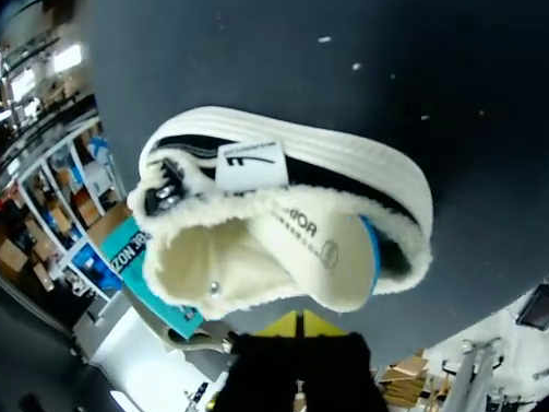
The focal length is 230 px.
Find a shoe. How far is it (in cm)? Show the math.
Pixel: (243, 246)
Endpoints: (275, 120), (285, 296)
Apparent size = sqrt((285 - 275)**2 + (296 - 120)**2) = 176 px
True size ~ 11.3 cm
Depth = focal length * true size / apparent size = 230 * 11.3 / 176 = 14.8 cm
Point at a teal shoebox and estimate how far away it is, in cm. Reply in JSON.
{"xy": [124, 245], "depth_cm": 44.3}
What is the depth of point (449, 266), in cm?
14.0
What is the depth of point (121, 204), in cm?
172.6
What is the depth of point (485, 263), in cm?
12.1
